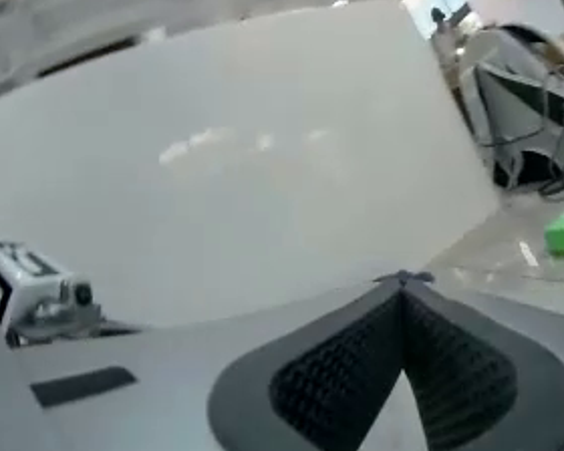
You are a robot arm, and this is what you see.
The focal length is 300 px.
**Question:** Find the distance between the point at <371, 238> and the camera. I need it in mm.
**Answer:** 549 mm, roughly.

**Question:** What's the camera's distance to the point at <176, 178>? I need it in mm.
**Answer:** It's 514 mm away.

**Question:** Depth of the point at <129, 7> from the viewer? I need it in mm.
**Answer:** Close to 2845 mm.

